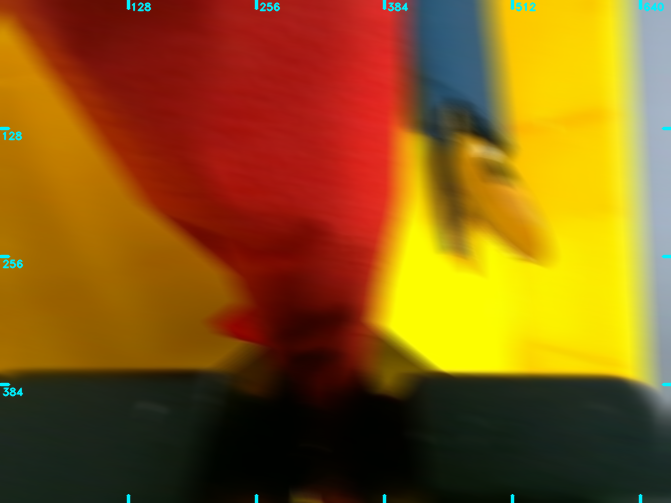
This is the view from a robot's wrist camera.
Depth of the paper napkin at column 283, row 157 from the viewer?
6.1 centimetres from the camera.
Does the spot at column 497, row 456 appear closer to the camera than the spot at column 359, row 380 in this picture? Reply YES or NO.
YES
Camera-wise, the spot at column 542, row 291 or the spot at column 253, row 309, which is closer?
Looks like the spot at column 253, row 309.
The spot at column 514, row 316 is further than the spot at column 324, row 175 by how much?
About 16.9 centimetres further away.
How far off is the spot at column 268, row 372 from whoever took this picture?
About 8.0 centimetres.
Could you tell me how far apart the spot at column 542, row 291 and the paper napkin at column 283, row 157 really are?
~20.0 centimetres
